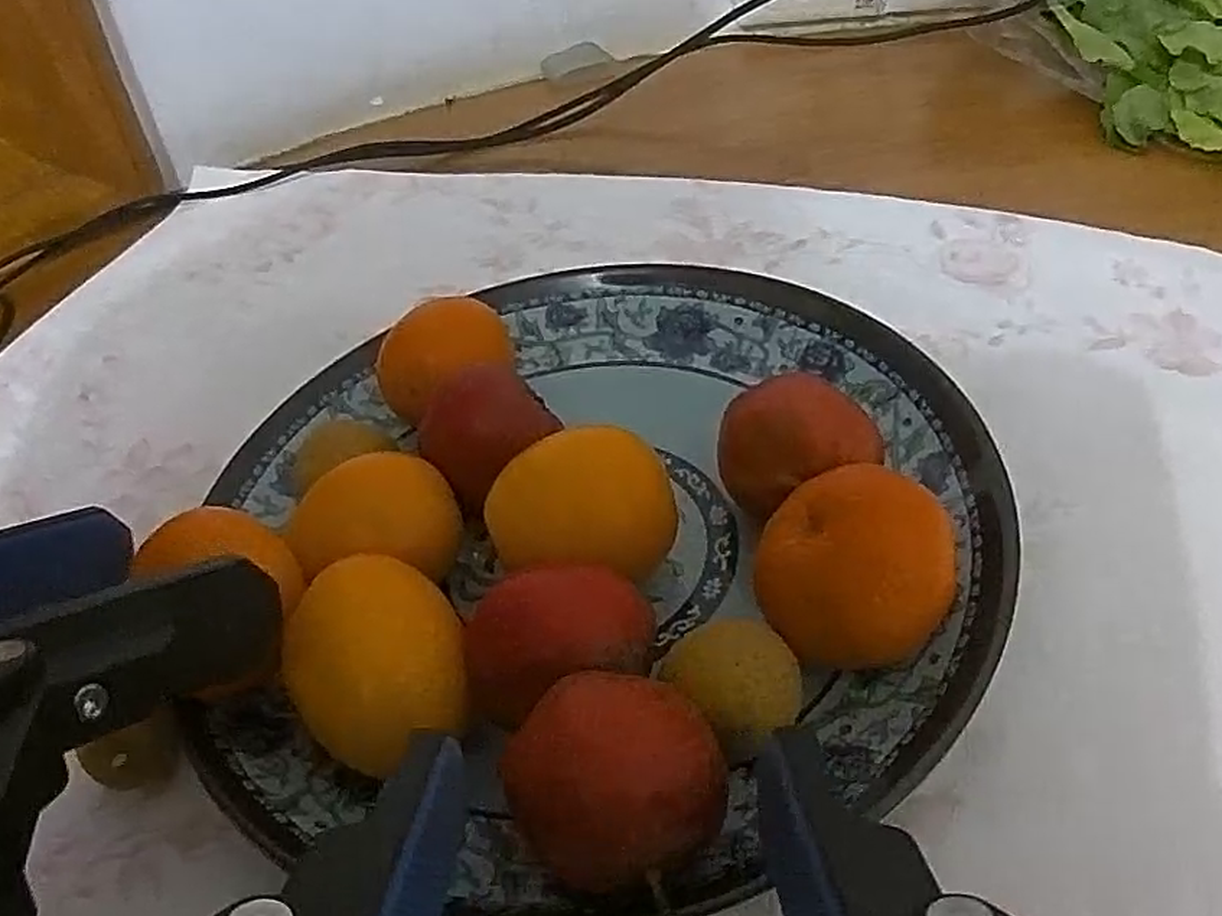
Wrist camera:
**Looking at the picture, what's the actual width of the dull orange fruit at pixel x=859, y=560?**
0.033 m

**Give me the range from the camera to the yellowish fruit at pixel x=370, y=664.**
0.137 m

**Which object, the dull orange fruit at pixel x=859, y=560 or the blue patterned plate at pixel x=651, y=351, has more distance to the camera?**
The blue patterned plate

